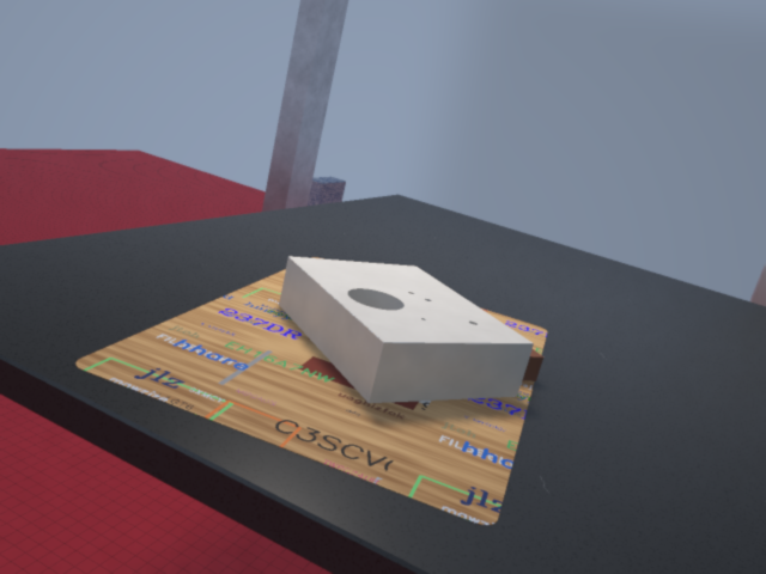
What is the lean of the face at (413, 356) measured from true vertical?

Approximately 0°.

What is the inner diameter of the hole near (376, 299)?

Approximately 2.0 inches.

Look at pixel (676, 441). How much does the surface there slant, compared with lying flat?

Approximately 0°.

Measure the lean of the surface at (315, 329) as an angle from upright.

Approximately 0°.

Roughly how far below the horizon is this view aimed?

Approximately 16°.

